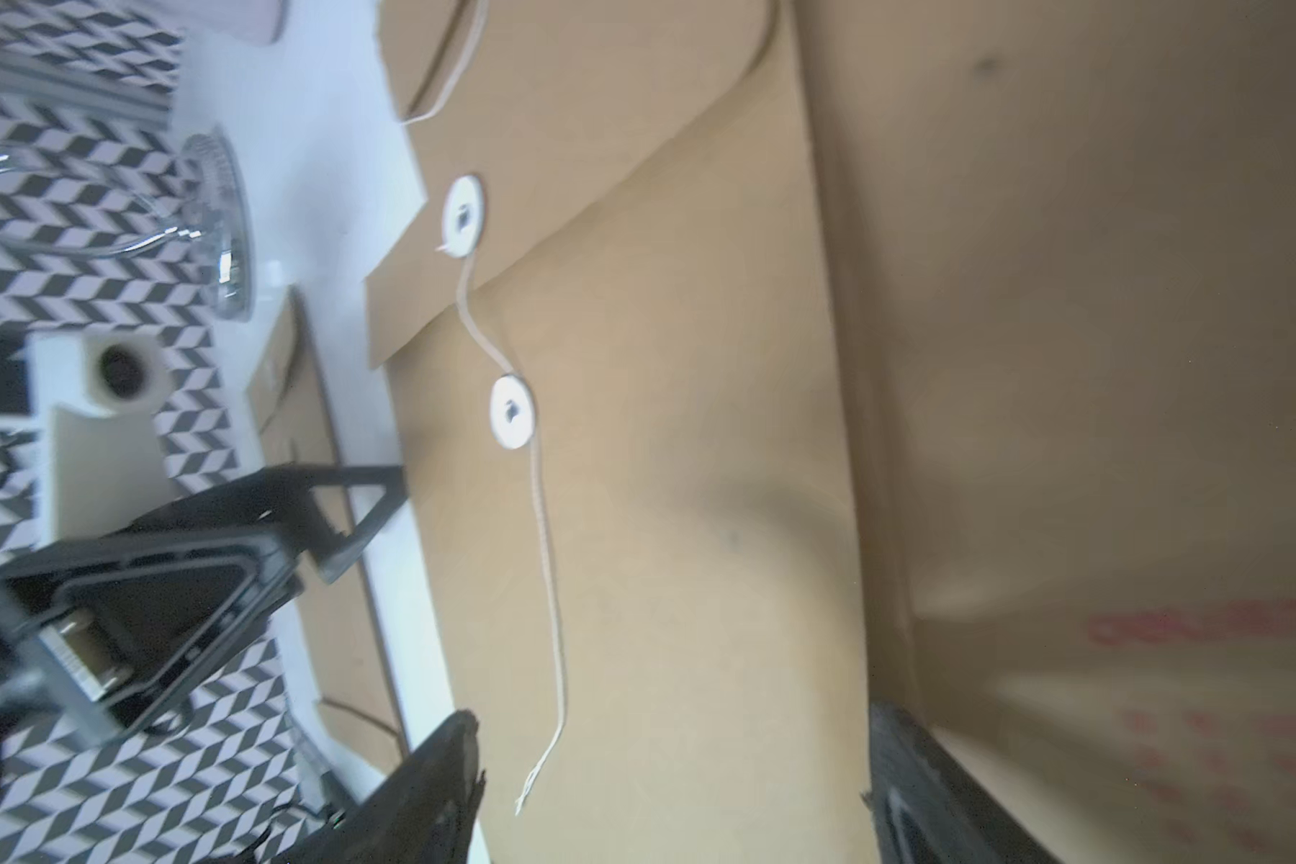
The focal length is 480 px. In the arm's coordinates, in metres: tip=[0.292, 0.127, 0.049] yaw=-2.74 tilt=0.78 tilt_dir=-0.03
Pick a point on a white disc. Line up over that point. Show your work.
White disc: at (511, 400)
Where the gripper would land: (757, 644)
Error right in the image ~ -0.099 m
Error up in the image ~ 0.053 m
Image right, in the arm's axes = (cos(yaw), sin(yaw)) = (cos(-2.74), sin(-2.74)) = (-0.920, -0.391)
Image up, in the arm's axes = (-sin(yaw), cos(yaw)) = (0.391, -0.920)
Move = error right * image right + error up * image up = -0.099 * (-0.920, -0.391) + 0.053 * (0.391, -0.920) = (0.112, -0.010) m
Goal = tip + move = (0.292, 0.127) + (0.112, -0.010) = (0.404, 0.117) m
Length of the move = sqrt(0.112**2 + (-0.010)**2) = 0.112 m
Lined up before moving (within 0.02 m)? 0.112 >= 0.02, so no
